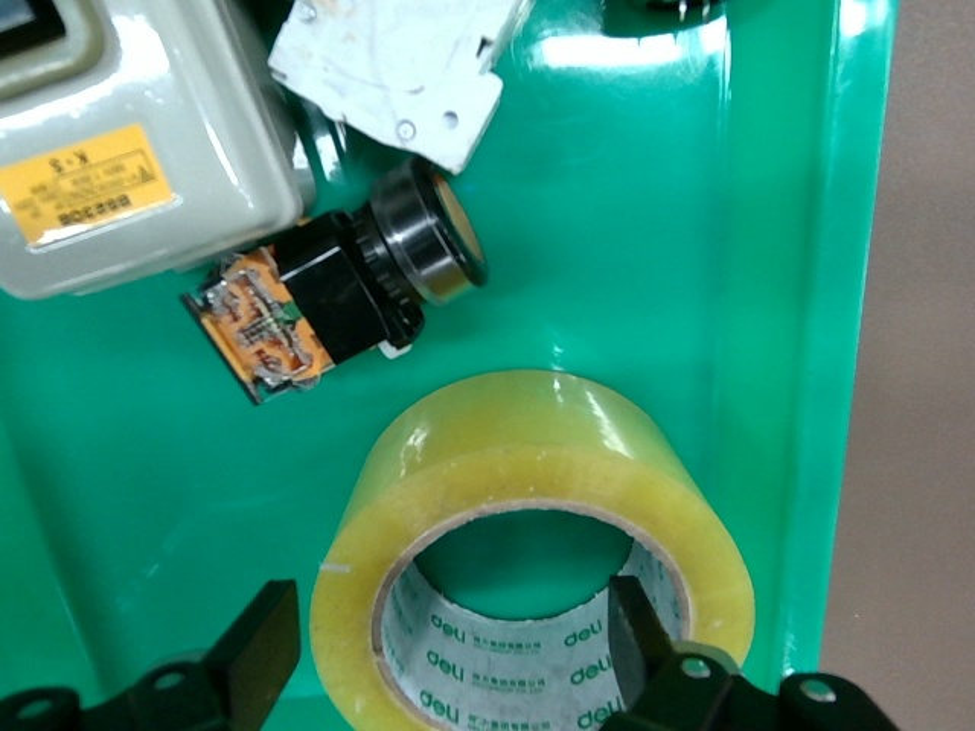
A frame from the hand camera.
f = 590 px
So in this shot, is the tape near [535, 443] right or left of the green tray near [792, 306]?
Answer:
Left
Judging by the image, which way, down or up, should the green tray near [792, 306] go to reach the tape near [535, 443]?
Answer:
Down
